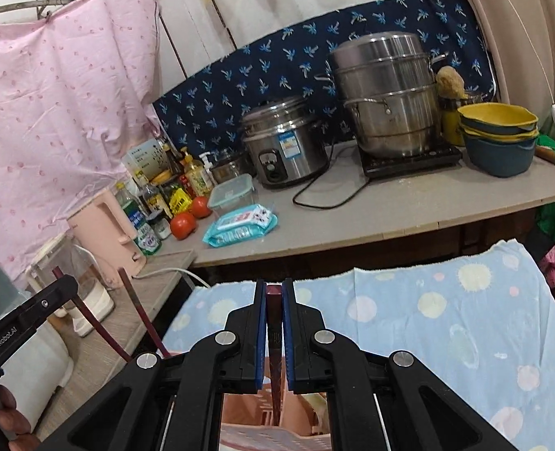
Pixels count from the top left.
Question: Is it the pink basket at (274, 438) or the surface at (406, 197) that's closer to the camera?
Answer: the pink basket at (274, 438)

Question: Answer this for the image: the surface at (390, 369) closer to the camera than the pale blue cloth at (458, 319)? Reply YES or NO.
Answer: YES

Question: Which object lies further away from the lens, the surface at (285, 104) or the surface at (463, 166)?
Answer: the surface at (285, 104)

